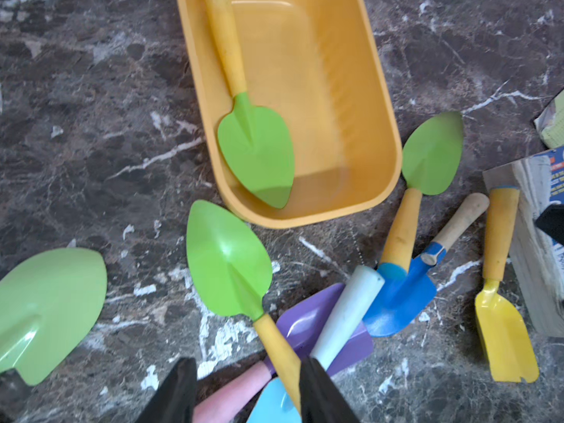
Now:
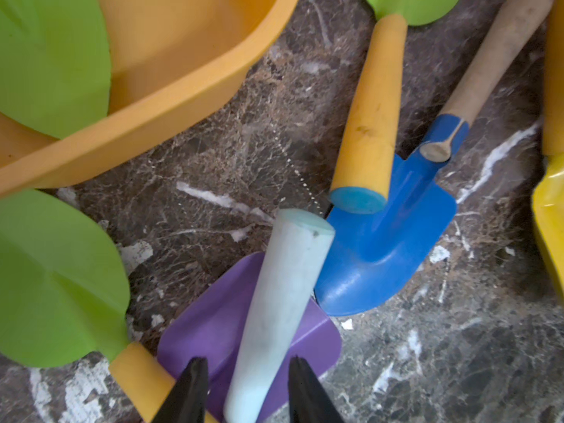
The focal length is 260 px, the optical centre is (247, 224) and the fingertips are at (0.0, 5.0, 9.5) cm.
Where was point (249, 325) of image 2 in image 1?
[332, 319]
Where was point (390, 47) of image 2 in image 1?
[414, 203]
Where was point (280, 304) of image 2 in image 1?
[354, 308]
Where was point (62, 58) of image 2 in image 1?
[271, 167]
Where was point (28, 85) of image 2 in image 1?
[254, 174]
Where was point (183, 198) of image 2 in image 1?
[301, 245]
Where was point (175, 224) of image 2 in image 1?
[294, 258]
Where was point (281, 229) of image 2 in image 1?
[361, 272]
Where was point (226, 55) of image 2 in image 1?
[364, 203]
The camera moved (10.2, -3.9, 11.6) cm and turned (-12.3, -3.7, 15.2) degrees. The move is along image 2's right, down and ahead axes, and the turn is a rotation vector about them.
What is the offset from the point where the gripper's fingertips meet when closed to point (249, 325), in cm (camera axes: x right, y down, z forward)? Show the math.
Match in image 1: (332, 319)
Lens distortion: small
Without the rotation = (332, 319) rotated by (12.3, 3.7, -15.2) degrees = (361, 235)
Disparity in x = 361 - 249 = 112 px
Pixels from centre = 361 - 247 = 114 px
Depth = (focal length * move right - pixels from centre * move ahead) / disparity = (260 * 10.2 - 114 * 11.6) / 112 = (2652 - 1322.4) / 112 = 1329.6 / 112 = 11.9 cm
Right of the camera ≈ 0.1 cm
Down from the camera ≈ 4.3 cm
Offset = (right, down, depth) - fingertips = (0.1, 4.3, 11.9) - (0.0, 5.0, 9.5) = (0.1, -0.7, 2.4) cm
Is that point where the fingertips would close? no
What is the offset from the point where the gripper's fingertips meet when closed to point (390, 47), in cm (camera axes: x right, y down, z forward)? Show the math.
Match in image 1: (414, 203)
Lens distortion: small, but non-square pixels can throw off triangulation
Depth ≈ 13.5 cm
Right of the camera ≈ 7.4 cm
Down from the camera ≈ -8.7 cm
Offset = (right, down, depth) - fingertips = (7.4, -8.7, 13.5) - (0.0, 5.0, 9.5) = (7.4, -13.7, 4.0) cm
Is that point where the fingertips would close? no
